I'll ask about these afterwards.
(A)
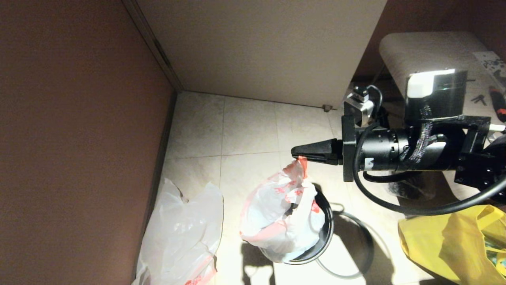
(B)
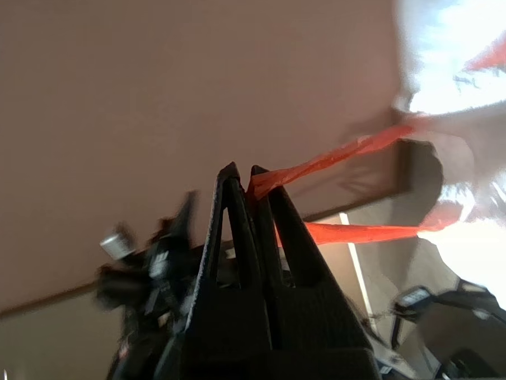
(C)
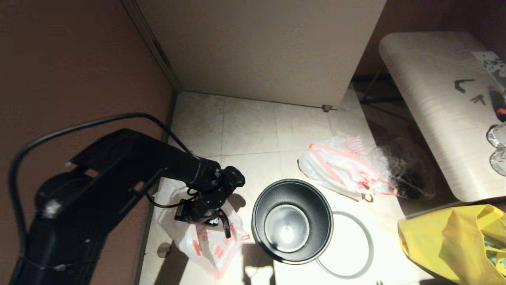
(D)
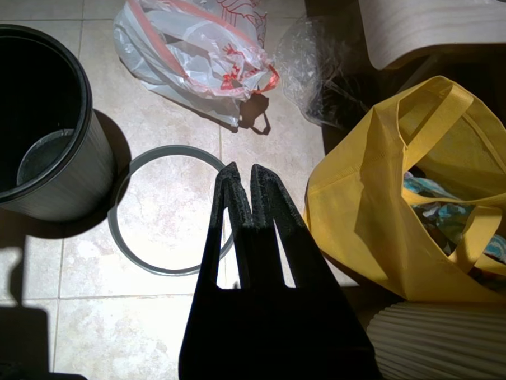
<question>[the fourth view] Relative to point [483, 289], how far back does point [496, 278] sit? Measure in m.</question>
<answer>by 0.087 meters</answer>
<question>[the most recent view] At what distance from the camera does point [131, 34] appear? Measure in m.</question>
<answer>It's about 0.670 meters away.</answer>
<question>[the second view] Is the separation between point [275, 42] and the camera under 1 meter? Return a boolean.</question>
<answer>True</answer>
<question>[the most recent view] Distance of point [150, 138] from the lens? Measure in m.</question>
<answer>Close to 0.720 meters.</answer>
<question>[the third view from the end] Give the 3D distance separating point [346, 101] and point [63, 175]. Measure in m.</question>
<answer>Estimated: 0.597 meters.</answer>
